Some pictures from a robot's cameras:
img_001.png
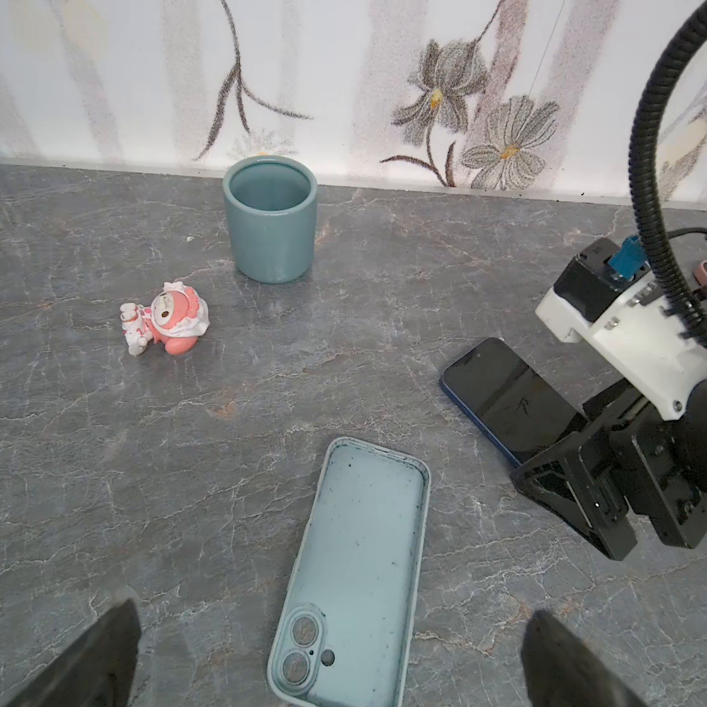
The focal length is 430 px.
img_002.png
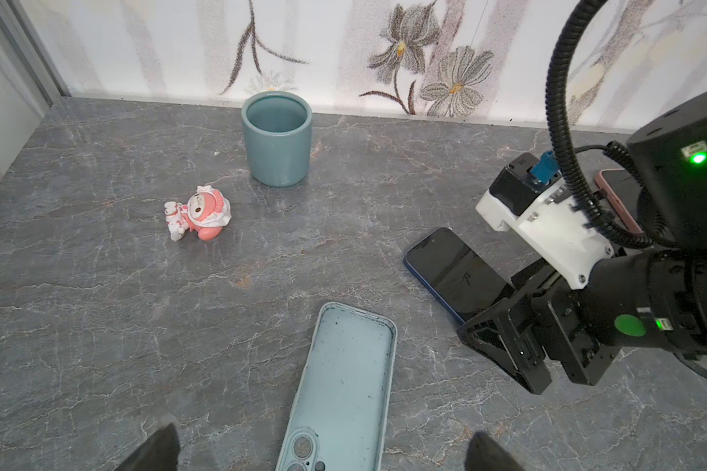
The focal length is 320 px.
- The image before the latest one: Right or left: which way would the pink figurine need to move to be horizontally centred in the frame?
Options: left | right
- right
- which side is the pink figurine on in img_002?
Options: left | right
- left
